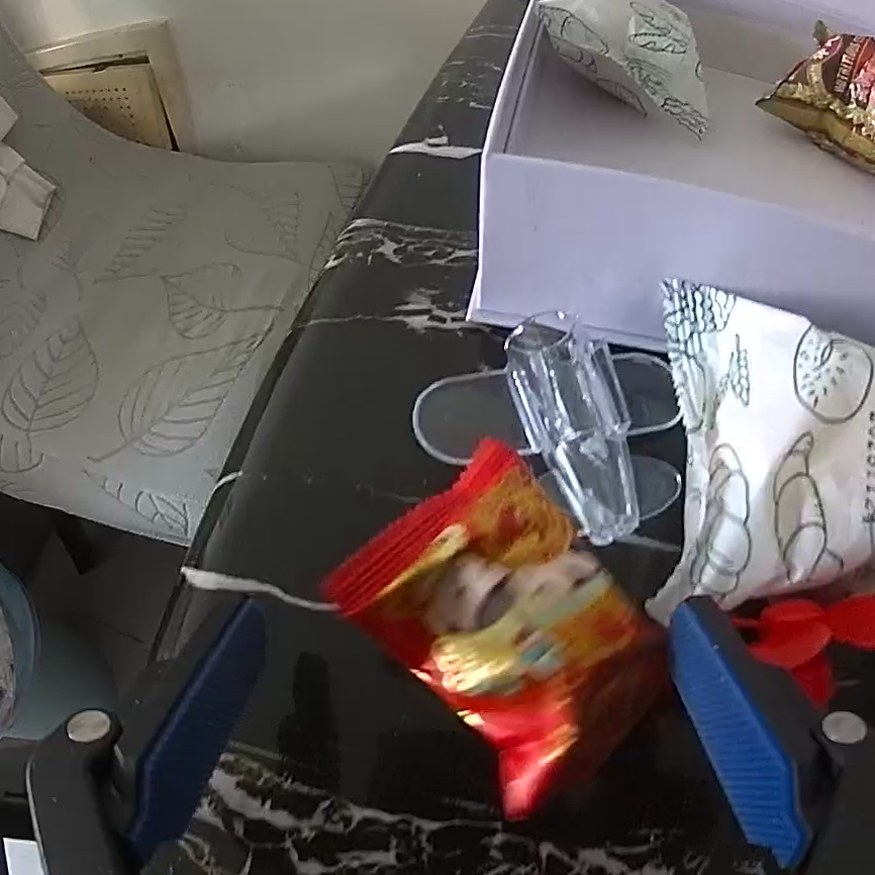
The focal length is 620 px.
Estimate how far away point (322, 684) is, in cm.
13.3
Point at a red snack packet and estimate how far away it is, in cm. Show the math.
Position in the image: (480, 595)
Endpoints: (434, 691), (594, 560)
Span in the image = √((594 - 434)² + (691 - 560)²) = 207 px
True span ≈ 4.0 cm
Depth = focal length · true span / span in the image = 620 · 4.0 / 207 = 12.0 cm
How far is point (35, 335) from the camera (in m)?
0.521
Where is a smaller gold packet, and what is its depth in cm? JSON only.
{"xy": [845, 98], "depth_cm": 22.3}
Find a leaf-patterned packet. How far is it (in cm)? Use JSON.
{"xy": [609, 29], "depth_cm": 21.2}
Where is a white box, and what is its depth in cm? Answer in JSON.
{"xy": [603, 203], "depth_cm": 14.4}
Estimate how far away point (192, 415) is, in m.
0.511
